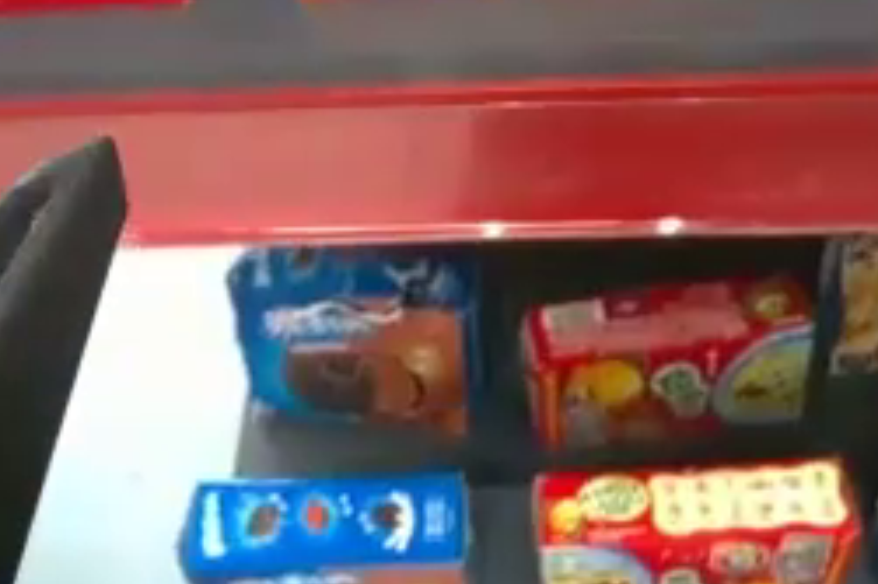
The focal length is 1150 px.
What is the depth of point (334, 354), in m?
0.624
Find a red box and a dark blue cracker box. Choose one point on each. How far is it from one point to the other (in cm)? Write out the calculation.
Red box: at (666, 540), depth ≈ 51.8 cm
Dark blue cracker box: at (323, 561), depth ≈ 52.0 cm
Gap across the image ≈ 15.6 cm
Depth gap = 52.0 − 51.8 = 0.2 cm
Straight-line distance = √(gap across the image² + depth gap²) = √(15.6² + 0.2²) = 15.6 cm
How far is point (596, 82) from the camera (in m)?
0.264
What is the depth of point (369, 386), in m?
0.634
